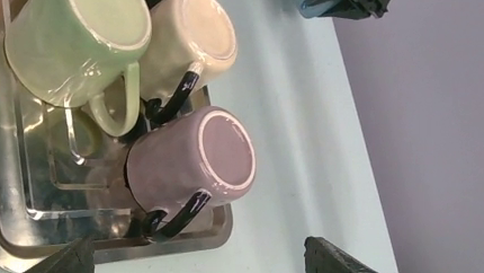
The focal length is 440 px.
Input: To move the mug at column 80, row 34 farther from the middle of the picture, which way would it have to go, right or left?
Output: Left
Input: Which side edge of the image, left or right, would the tray at column 45, row 183 reach first if pushed sideways along the shortest route out?
Output: Left
